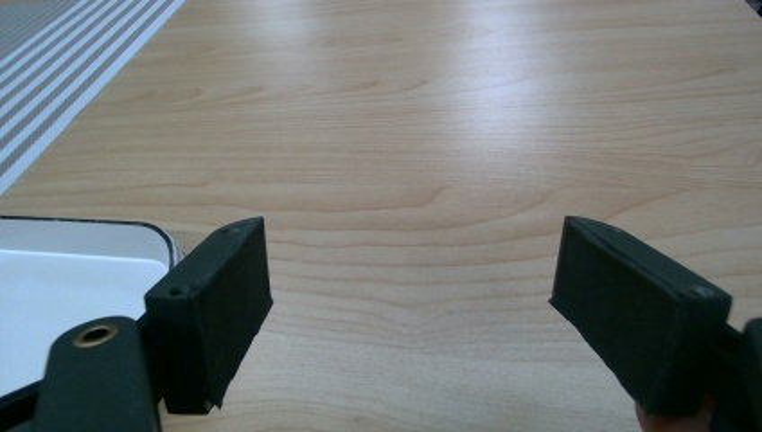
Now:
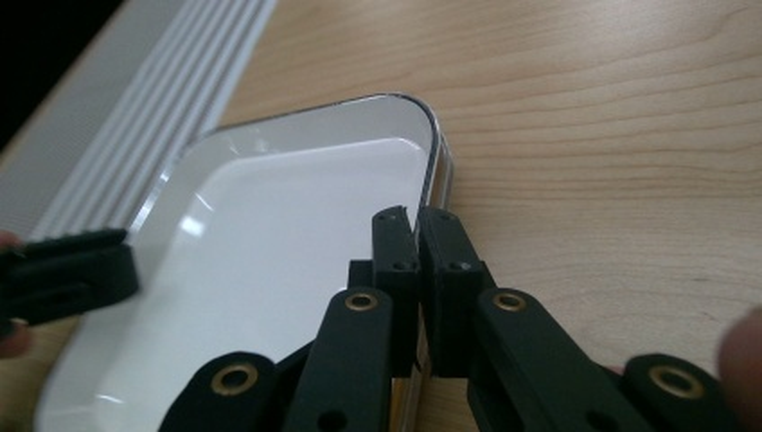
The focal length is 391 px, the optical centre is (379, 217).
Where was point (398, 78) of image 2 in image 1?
[195, 186]
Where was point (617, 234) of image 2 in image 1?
[313, 372]
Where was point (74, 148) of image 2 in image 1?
out of view
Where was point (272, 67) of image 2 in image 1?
[85, 144]
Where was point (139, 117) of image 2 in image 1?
out of view
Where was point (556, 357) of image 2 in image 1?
on the gripper
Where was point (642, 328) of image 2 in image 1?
out of view
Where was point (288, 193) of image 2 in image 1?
[42, 294]
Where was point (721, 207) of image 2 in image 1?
[388, 356]
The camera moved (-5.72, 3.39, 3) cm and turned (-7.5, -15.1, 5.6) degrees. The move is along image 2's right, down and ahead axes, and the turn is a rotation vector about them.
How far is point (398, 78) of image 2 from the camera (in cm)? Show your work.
In image 1: (195, 186)
Lens distortion: small
With the camera's turn undone = (195, 186) rotated by (7.5, 15.1, -5.6) degrees = (303, 150)
Parallax in x = 303 - 398 = -95 px
Pixels from centre = 303 - 379 = -76 px
Depth = (focal length * move right - pixels from centre * move ahead) / parallax = (391 * (-5.72) - (-76) * 3) / (-95) = (-2236.52 - (-228)) / (-95) = -2008.52 / (-95) = 21.1 cm
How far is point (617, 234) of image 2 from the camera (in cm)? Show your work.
In image 1: (313, 372)
Lens distortion: small
With the camera's turn undone = (313, 372) rotated by (7.5, 15.1, -5.6) degrees = (430, 315)
Parallax in x = 430 - 617 = -187 px
Pixels from centre = 430 - 379 = 51 px
Depth = (focal length * move right - pixels from centre * move ahead) / parallax = (391 * (-5.72) - 51 * 3) / (-187) = (-2236.52 - 153) / (-187) = -2389.52 / (-187) = 12.8 cm
